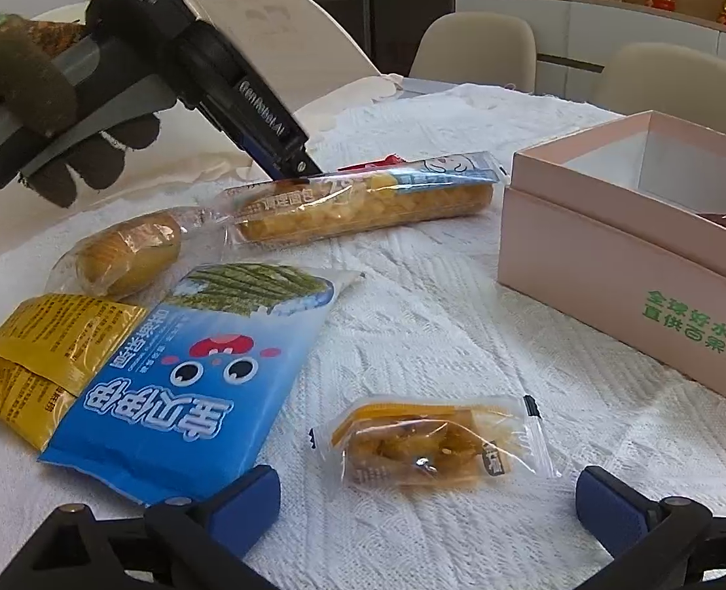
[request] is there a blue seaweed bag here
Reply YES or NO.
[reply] YES
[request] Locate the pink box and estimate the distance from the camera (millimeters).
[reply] (681,335), 165 millimeters
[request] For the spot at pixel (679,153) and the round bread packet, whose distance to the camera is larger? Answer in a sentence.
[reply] The farther one is the spot at pixel (679,153).
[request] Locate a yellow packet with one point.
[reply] (33,362)
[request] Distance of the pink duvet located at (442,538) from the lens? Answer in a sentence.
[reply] I don't see a pink duvet.
